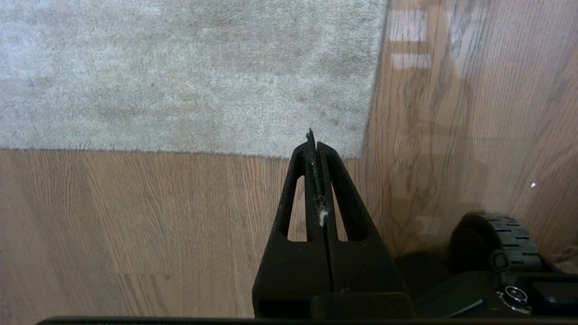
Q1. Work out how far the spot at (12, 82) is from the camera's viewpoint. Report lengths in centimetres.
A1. Roughly 45.6 cm from the viewpoint.

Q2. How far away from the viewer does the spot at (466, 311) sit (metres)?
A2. 0.336 m, roughly.

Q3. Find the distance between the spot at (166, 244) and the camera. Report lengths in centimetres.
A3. Maybe 58.4 cm.

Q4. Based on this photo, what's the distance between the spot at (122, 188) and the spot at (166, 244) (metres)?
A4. I get 0.140 m.

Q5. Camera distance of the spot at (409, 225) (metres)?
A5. 0.553 m, roughly.

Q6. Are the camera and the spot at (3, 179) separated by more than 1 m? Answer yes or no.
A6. no

